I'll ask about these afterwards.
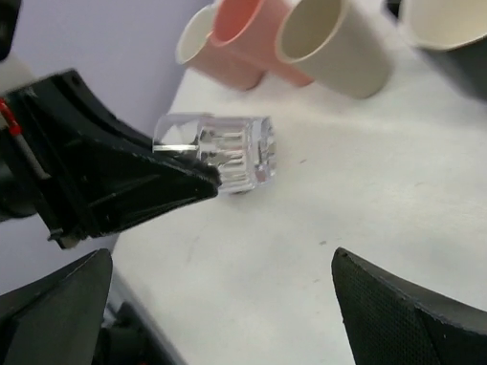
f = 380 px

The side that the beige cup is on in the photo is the right.
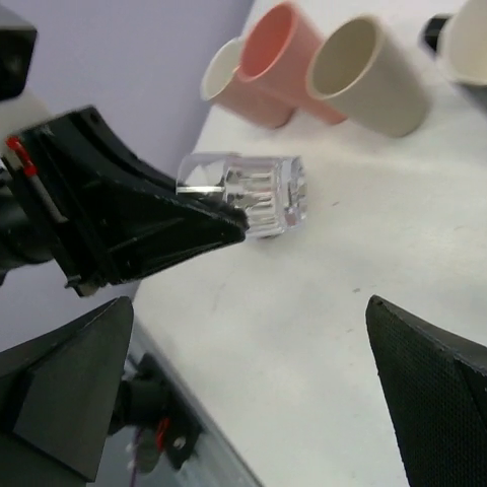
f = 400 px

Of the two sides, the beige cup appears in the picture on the right.
